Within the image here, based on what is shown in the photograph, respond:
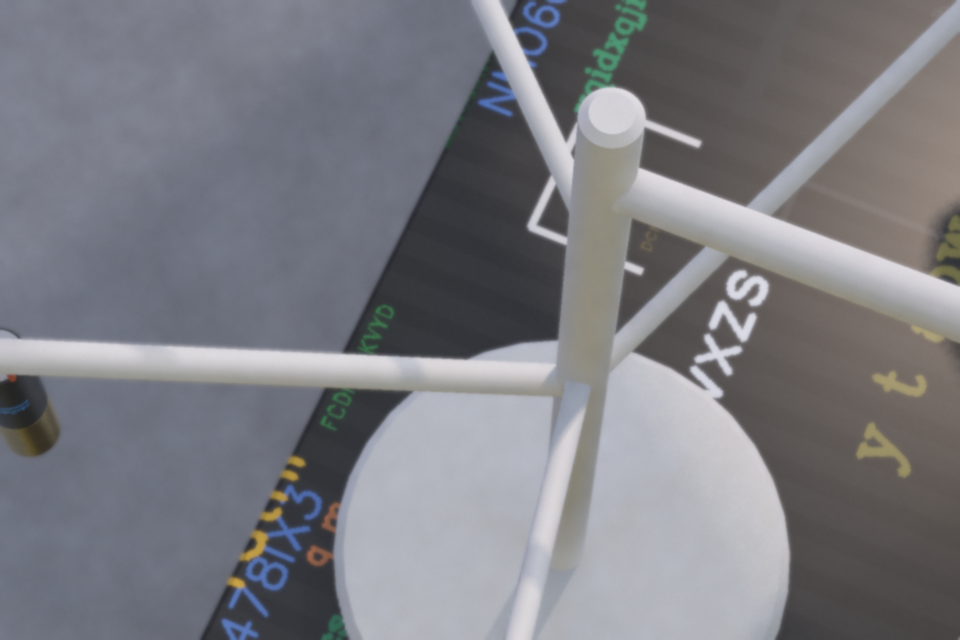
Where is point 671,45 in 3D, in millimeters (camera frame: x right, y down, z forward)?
(62, -90, 805)

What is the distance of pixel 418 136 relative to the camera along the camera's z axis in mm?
1676

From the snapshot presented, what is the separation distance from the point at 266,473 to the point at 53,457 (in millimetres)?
138

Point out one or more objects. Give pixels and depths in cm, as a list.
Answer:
- battery [26,412]: 57.7 cm

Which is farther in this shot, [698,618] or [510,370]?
[698,618]

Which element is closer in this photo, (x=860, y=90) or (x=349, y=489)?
(x=349, y=489)

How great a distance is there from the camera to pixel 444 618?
718 mm

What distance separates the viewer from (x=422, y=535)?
72.8 cm

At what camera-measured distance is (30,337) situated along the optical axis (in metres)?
1.62

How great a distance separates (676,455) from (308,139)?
96.8 cm

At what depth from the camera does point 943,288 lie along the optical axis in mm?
458

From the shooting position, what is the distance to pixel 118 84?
5.546ft

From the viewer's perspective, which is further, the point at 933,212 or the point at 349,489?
the point at 933,212

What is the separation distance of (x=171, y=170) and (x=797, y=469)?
0.98 metres

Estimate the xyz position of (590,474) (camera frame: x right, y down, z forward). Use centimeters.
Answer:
(2.9, 4.1, 64.9)

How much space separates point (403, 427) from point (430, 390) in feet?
0.53

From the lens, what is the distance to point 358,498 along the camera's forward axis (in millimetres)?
732

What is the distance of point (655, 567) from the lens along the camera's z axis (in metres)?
0.72
